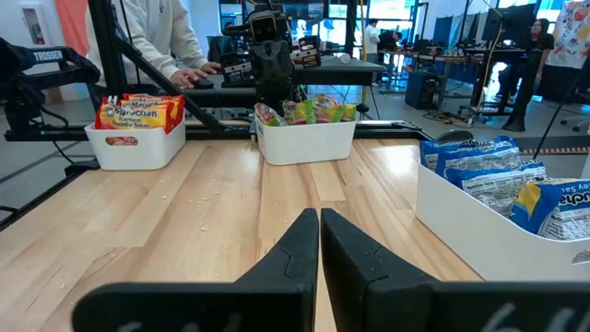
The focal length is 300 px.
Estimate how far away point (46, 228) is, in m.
0.392
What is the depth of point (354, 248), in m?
0.073
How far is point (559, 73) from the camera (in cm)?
384.6
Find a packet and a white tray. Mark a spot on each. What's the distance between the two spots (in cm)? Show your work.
Packet: pixel (551, 204), depth ~ 26.4 cm
White tray: pixel (306, 143), depth ~ 58.6 cm
Gap across the image ~ 22.0 cm
Depth gap = 58.6 - 26.4 = 32.2 cm
Distance = sqrt(gap across the image**2 + depth gap**2) = sqrt(22.0**2 + 32.2**2) = 39.0 cm
